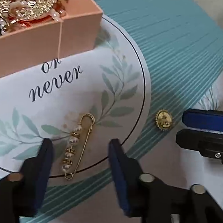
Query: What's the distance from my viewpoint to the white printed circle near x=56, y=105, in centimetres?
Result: I'd say 13.9 cm.
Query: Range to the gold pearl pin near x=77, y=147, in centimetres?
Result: Roughly 13.2 cm from the viewpoint.
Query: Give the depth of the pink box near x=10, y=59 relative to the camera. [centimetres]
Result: About 11.9 cm.
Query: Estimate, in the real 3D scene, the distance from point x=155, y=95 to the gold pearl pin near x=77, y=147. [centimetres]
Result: The distance is about 9.1 cm.
